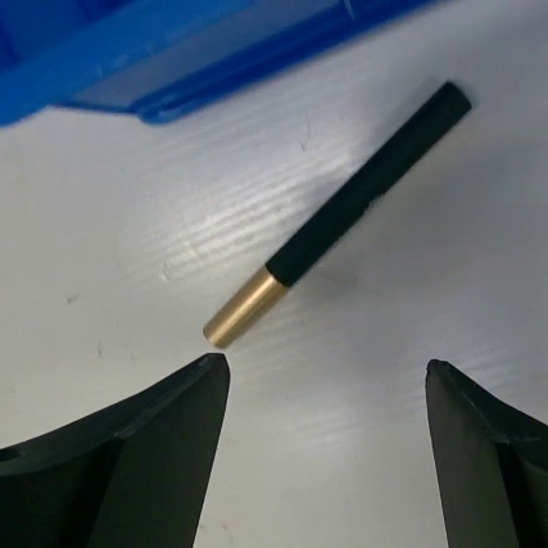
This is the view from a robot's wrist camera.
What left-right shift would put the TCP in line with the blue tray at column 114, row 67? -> left 4.6 centimeters
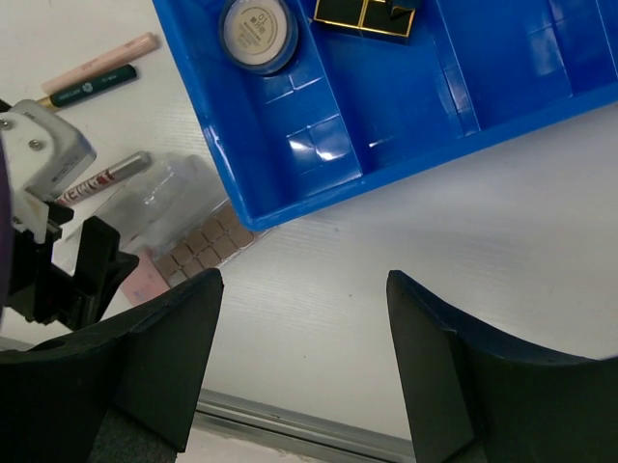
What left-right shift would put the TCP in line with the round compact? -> left 4.2 centimeters
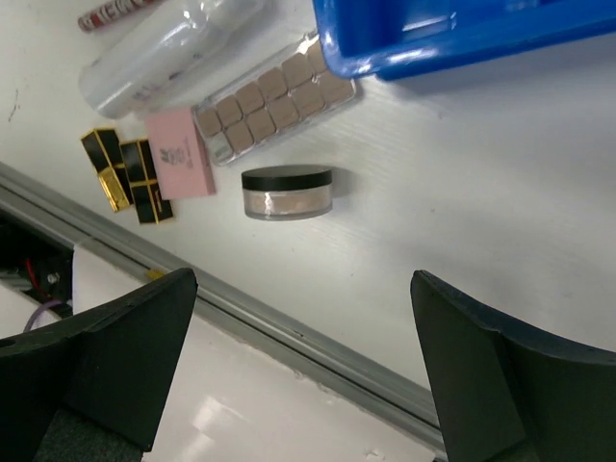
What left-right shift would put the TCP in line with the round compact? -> left 1.7 centimeters
